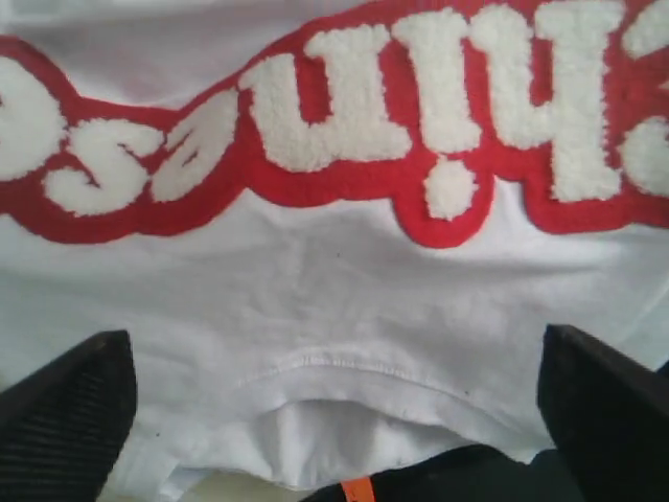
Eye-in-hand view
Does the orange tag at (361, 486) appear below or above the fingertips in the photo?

Below

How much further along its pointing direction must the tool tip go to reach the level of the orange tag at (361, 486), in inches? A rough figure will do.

4 inches

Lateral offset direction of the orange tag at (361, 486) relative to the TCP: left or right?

Right

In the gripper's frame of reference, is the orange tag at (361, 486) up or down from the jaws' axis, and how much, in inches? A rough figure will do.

5 inches down

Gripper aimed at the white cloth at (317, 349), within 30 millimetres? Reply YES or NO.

NO

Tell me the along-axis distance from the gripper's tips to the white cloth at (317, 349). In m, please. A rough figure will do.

0.07 metres

